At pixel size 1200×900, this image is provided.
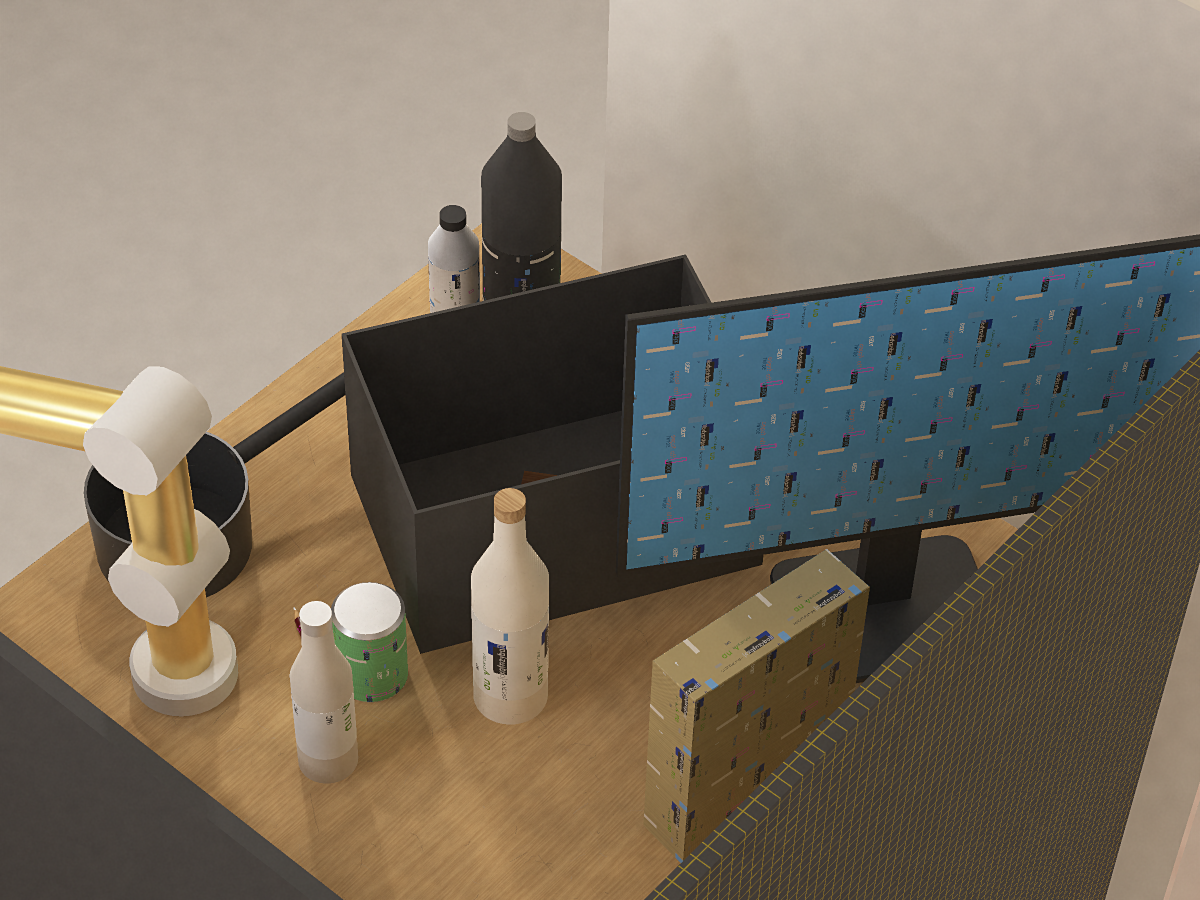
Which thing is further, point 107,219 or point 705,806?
point 107,219

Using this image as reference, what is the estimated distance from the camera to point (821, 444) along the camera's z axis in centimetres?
269.1

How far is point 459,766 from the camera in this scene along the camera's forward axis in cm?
277.7

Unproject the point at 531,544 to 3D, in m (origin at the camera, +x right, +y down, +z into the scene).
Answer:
(-0.069, 0.095, 2.804)

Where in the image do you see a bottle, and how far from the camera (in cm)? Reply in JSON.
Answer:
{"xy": [453, 262], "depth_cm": 311.6}

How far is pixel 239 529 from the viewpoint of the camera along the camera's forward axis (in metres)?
2.892

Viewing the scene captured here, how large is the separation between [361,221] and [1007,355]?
2.075 metres

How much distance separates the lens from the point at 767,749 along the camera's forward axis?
267.1cm

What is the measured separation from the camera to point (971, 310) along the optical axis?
259.5 centimetres

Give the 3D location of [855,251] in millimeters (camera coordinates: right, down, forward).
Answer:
(299, -233, 3261)

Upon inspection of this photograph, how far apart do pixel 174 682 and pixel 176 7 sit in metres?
2.372

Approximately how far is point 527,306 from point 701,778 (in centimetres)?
58.5

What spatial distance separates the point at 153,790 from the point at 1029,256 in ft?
3.688

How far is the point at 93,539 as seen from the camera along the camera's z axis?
2.910m

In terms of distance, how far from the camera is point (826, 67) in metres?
3.111

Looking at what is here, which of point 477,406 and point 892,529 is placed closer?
point 892,529

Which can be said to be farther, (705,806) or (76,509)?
(76,509)

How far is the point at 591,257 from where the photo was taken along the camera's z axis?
4.510 m

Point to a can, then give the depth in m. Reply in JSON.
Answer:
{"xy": [372, 639], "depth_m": 2.748}
